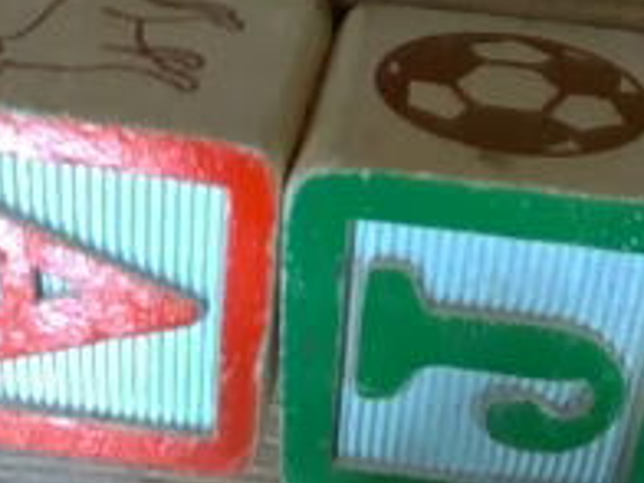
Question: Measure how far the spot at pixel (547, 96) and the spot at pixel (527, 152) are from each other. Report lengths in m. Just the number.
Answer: 0.010

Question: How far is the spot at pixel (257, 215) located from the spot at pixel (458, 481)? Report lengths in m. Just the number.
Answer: 0.027

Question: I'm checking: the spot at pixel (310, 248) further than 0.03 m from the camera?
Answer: Yes.

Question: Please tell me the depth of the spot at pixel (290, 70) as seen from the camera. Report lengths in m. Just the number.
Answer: 0.079

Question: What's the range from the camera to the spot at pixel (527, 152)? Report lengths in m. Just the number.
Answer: 0.071

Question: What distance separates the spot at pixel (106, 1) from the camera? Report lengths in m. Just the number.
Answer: 0.086

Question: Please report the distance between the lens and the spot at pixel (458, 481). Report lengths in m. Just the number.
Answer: 0.081

